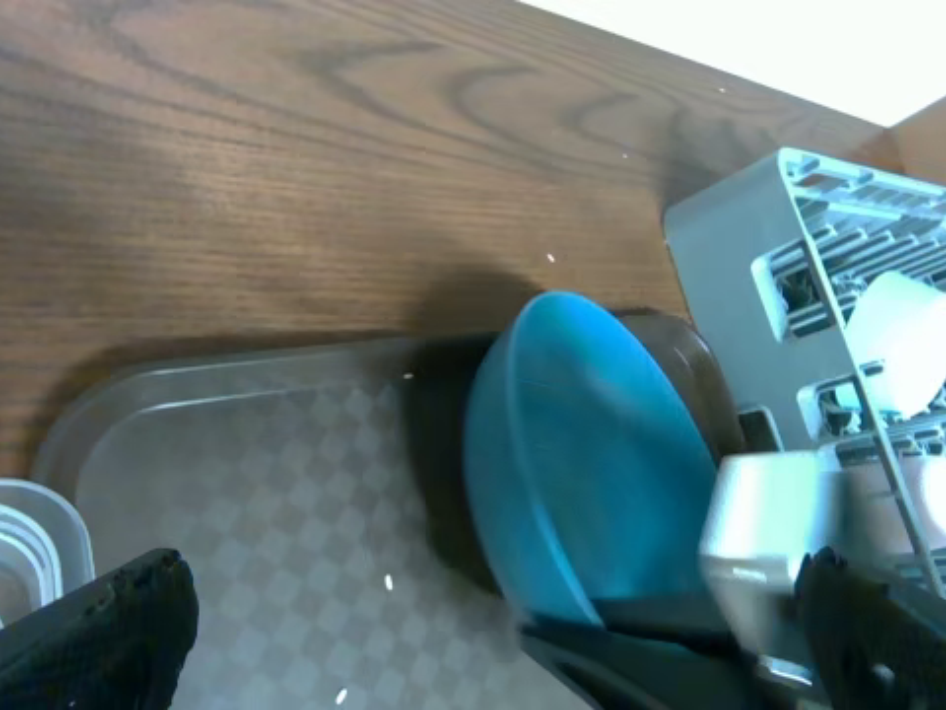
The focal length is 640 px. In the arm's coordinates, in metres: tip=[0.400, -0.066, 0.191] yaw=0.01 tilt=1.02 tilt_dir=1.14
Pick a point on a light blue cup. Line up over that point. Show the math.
Light blue cup: pixel (588, 460)
Where the gripper would land: (196, 615)
Gap right in the picture ≈ 0.181 m
Gap up in the picture ≈ 0.083 m
Picture right, in the arm's axes = (cos(yaw), sin(yaw)) = (cos(0.01), sin(0.01)) = (1.000, 0.010)
Picture up, in the arm's axes = (-sin(yaw), cos(yaw)) = (-0.010, 1.000)
Move = gap right · picture right + gap up · picture up = 0.181 · (1.000, 0.010) + 0.083 · (-0.010, 1.000) = (0.180, 0.085) m
Goal = tip + move = (0.400, -0.066) + (0.180, 0.085) = (0.580, 0.019) m
Length of the move = √(0.180² + 0.085²) = 0.199 m
Lined up already (within 0.02 m)? 0.199 ≥ 0.02, so no
